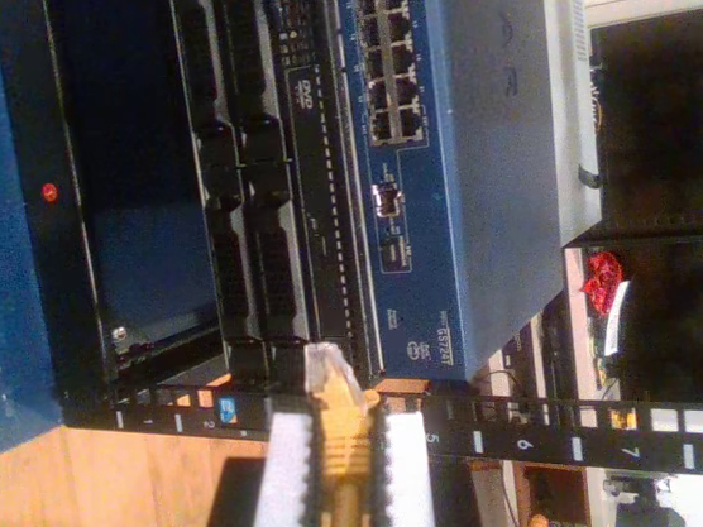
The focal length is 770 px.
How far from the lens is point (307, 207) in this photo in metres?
0.373

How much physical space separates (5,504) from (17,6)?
3.242 ft

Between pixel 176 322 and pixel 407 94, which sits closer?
pixel 407 94

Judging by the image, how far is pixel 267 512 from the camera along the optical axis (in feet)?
0.373

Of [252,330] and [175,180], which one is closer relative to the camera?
[252,330]

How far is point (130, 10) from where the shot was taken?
50.8 centimetres

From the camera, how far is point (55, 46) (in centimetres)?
44.9

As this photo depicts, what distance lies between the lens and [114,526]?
56.09 inches

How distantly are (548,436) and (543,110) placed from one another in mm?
251

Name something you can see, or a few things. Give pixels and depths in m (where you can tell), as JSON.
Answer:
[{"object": "cable", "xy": [345, 451]}, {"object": "blue switch", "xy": [446, 156], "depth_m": 0.355}]

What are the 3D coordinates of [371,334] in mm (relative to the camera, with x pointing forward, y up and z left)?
(378, -35, -10)

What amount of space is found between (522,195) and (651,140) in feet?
7.934

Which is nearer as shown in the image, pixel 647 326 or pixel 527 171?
pixel 527 171

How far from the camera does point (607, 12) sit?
2712 millimetres

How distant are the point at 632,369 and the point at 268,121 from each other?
8.447 feet

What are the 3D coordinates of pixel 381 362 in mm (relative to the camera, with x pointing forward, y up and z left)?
(380, -49, -15)

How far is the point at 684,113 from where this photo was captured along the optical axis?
2607 mm

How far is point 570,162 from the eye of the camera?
0.782 meters
